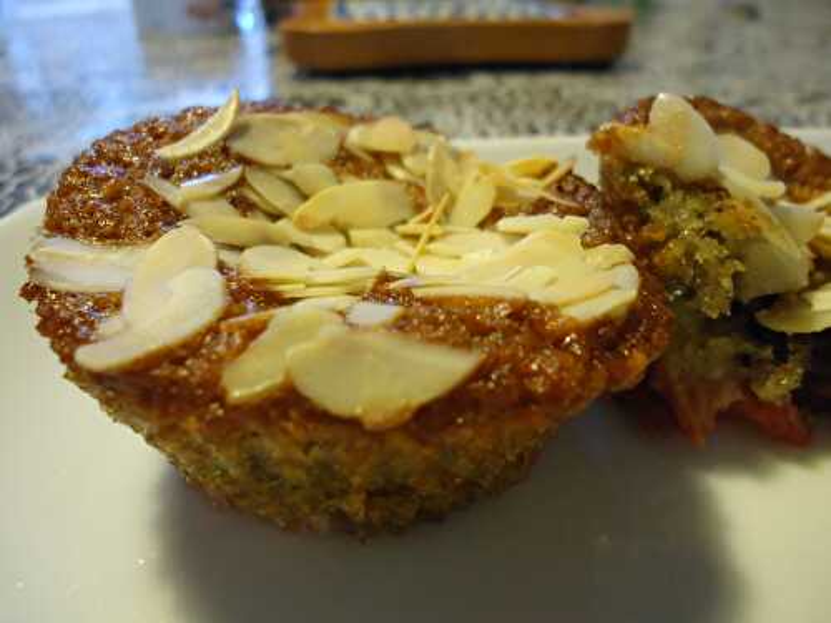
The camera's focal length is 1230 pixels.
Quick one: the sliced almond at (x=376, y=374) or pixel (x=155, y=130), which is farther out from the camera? pixel (x=155, y=130)
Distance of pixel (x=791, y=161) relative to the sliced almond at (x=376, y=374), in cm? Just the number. 8.3
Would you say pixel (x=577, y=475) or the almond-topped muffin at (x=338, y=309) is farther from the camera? pixel (x=577, y=475)
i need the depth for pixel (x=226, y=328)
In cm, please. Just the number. 12.6
